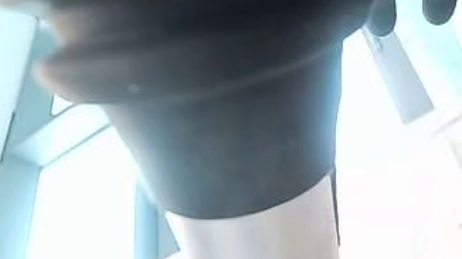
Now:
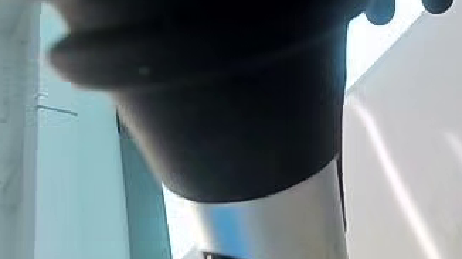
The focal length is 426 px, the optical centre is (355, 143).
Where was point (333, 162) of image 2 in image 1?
on the gripper
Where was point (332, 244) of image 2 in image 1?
on the gripper
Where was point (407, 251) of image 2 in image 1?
out of view
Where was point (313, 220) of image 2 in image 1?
on the gripper
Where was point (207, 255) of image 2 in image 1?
on the gripper
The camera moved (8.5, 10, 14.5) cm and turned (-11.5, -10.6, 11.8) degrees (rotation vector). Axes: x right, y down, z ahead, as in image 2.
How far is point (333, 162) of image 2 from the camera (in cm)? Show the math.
Same point in image 1: it moves with the camera, so can't triangulate
Depth ≈ 7.0 cm
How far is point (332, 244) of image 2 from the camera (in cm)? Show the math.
Same point in image 1: it moves with the camera, so can't triangulate
Depth ≈ 7.4 cm
